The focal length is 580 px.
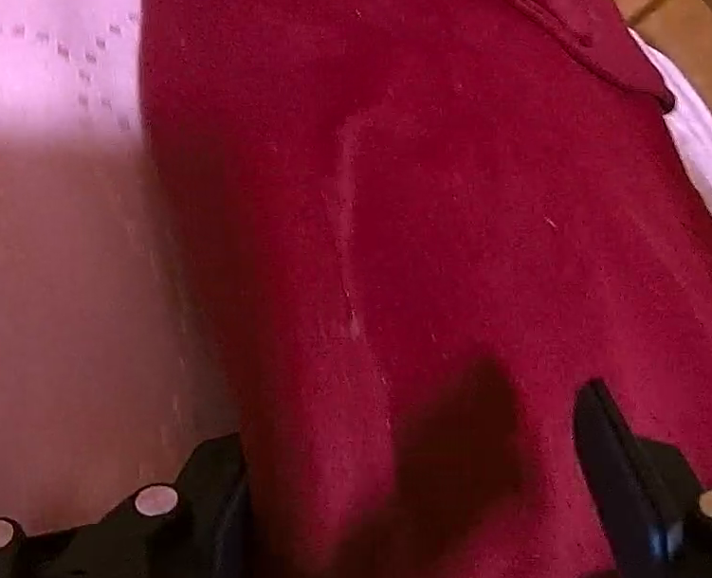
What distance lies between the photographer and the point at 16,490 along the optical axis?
9.5 cm

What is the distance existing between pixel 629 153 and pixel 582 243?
135mm

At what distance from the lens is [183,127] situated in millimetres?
156

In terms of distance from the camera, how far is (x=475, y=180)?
0.683 feet

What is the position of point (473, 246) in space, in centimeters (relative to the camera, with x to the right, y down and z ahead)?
(3.9, -1.4, 19.1)

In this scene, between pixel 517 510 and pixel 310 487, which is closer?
pixel 310 487

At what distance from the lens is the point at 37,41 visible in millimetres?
138

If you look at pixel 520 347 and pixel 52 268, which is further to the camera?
pixel 520 347

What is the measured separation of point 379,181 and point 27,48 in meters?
0.116

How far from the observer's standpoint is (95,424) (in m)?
0.113

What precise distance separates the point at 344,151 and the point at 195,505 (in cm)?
11.9

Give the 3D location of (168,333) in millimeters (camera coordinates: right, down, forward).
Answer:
(-44, 11, 132)

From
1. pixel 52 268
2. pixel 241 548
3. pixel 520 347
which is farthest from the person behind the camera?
pixel 520 347

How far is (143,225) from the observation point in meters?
0.140

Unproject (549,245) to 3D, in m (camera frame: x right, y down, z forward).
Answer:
(0.074, -0.016, 0.215)

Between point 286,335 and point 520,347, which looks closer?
point 286,335

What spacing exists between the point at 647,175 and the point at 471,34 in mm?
143

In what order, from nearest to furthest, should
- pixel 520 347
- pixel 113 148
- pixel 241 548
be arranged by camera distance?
pixel 241 548 < pixel 113 148 < pixel 520 347

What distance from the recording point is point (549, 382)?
0.178 metres

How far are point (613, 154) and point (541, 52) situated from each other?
8.3 cm

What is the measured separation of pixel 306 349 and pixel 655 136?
35.8 cm

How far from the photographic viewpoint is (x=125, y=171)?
14.2 cm

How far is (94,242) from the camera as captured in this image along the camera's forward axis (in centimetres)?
12.7
